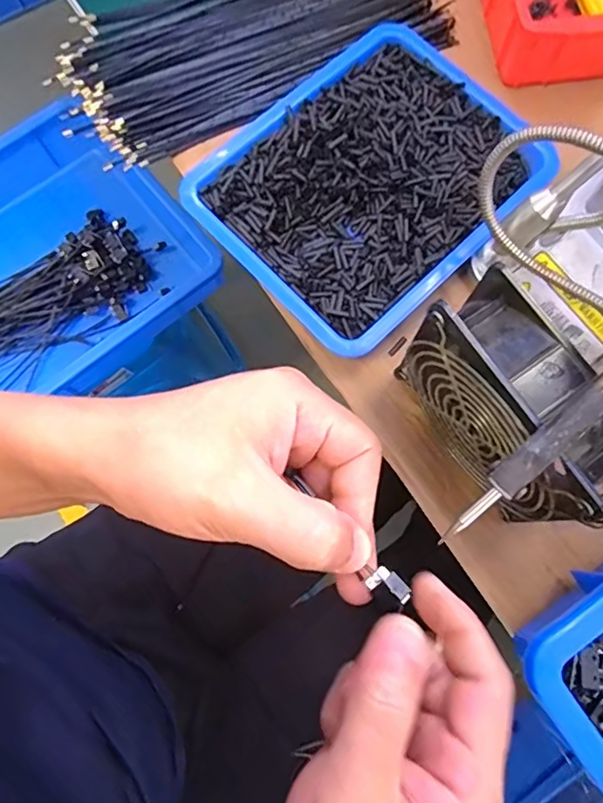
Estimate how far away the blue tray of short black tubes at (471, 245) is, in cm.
39.0
